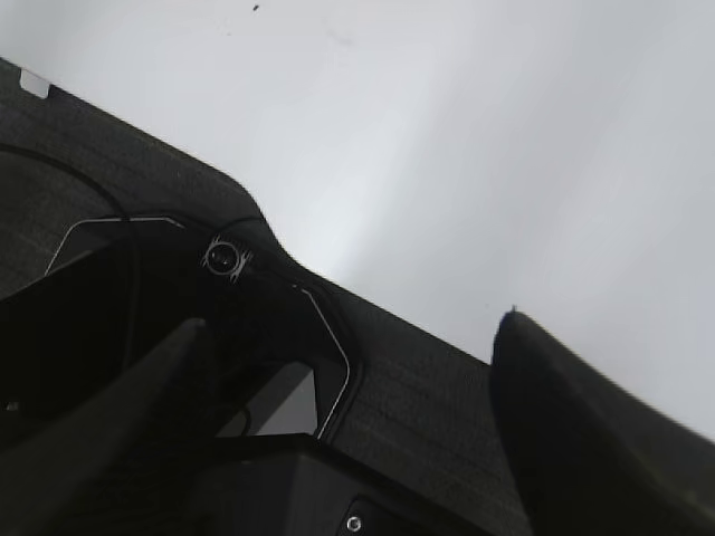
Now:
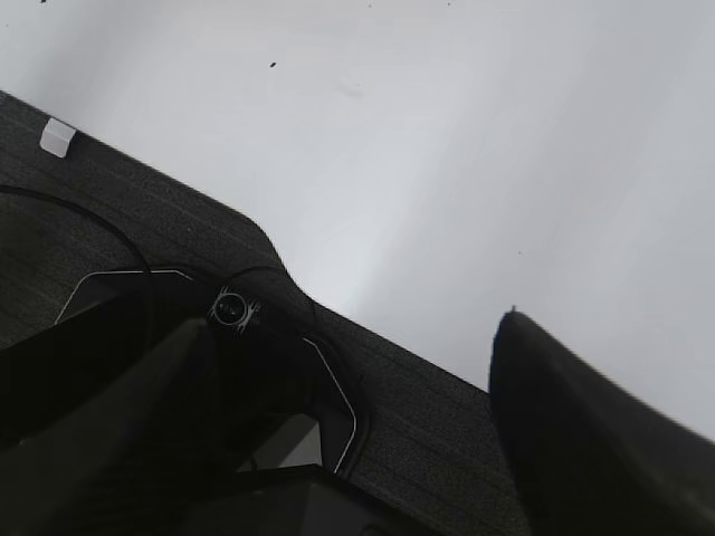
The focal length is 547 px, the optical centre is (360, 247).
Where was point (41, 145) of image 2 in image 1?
[21, 85]
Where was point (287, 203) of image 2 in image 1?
[274, 165]
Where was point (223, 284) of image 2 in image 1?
[215, 232]
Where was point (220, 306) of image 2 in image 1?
[212, 255]
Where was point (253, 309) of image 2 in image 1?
[245, 259]
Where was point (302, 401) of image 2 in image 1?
[296, 348]
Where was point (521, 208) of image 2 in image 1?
[520, 171]
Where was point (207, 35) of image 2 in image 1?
out of view
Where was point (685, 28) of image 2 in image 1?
out of view
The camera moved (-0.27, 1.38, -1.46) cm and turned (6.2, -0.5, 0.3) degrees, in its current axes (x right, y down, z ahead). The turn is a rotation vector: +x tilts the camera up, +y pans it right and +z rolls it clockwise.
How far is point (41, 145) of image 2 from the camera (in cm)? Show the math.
Same point in image 1: (21, 85)
Lens distortion: small
With the camera's turn undone = (21, 85) rotated by (-6.2, 0.5, -0.3) degrees = (35, 150)
Parallax in x = 35 - 41 = -6 px, too small to triangulate
Depth ≈ 105.1 cm
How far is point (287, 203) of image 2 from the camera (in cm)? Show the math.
Same point in image 1: (274, 165)
Lens distortion: small
With the camera's turn undone = (274, 165) rotated by (-6.2, 0.5, -0.3) degrees = (279, 225)
Parallax in y = 225 - 203 = 22 px
Pixels from centre = 225 - 247 = -22 px
Depth = (focal length × move down - pixels from centre × move ahead) / parallax = (547 × 1.38 - (-22) × (-1.46)) / 22 = (754.86 - 32.12) / 22 = 722.74 / 22 = 32.9 cm
